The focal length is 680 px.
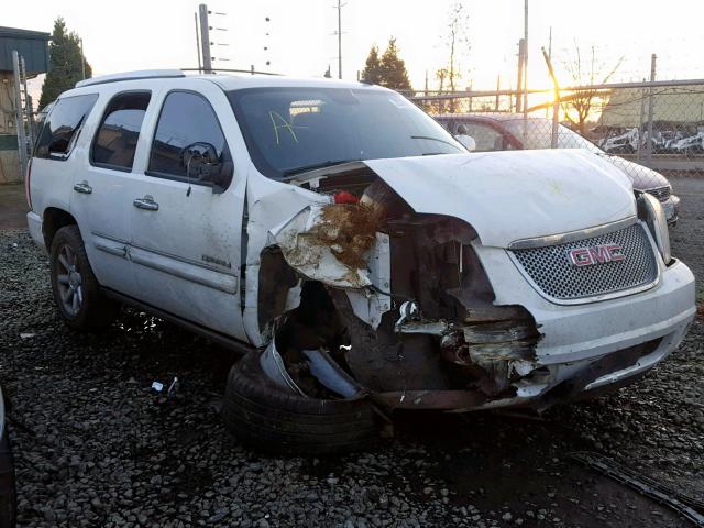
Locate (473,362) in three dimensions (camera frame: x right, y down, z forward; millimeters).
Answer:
(497, 403, 2789)

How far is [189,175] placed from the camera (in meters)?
3.79

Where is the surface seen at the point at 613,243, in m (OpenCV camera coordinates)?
(1.16, -0.09, 3.03)

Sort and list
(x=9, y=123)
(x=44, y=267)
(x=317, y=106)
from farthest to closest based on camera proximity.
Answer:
(x=9, y=123) → (x=44, y=267) → (x=317, y=106)

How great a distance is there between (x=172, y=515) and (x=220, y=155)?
186cm

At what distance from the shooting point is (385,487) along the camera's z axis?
2975 millimetres

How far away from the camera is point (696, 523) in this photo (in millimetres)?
2672

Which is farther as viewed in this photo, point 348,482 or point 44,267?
point 44,267

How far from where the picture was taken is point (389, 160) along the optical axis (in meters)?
3.16

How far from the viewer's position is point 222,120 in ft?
12.6

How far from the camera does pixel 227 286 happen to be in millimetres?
3594

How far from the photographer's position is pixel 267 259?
334 centimetres

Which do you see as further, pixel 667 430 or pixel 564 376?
pixel 667 430

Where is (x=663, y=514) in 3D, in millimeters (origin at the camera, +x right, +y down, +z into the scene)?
(1254, 1006, 2742)

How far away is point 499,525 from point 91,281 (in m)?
3.55

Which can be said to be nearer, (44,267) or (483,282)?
(483,282)

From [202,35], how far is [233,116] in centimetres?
645

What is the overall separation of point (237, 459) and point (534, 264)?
167cm

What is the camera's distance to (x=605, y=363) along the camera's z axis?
2.92 m

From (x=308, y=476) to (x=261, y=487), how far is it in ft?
0.72

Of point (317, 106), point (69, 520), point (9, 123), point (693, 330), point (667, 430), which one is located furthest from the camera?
point (9, 123)

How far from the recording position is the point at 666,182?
8.16 m

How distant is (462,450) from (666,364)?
5.89 ft
